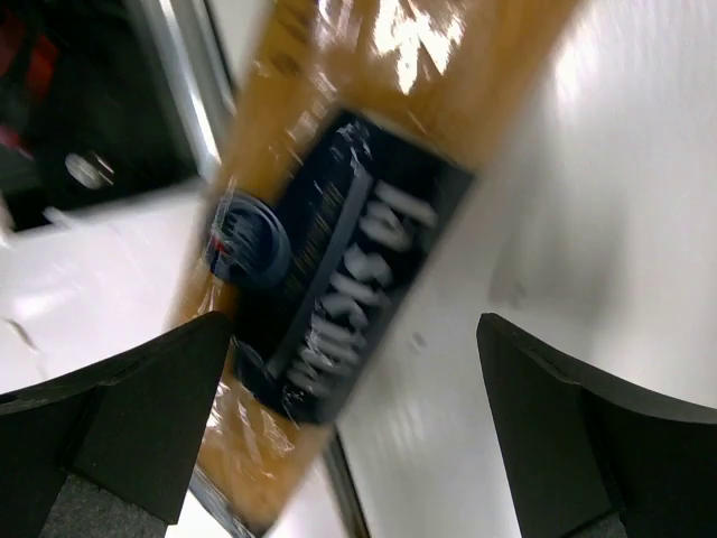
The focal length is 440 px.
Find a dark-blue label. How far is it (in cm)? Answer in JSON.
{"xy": [360, 218], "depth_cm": 11.8}
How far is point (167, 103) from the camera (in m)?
0.156
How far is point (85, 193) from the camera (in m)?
0.178
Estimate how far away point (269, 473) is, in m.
0.160
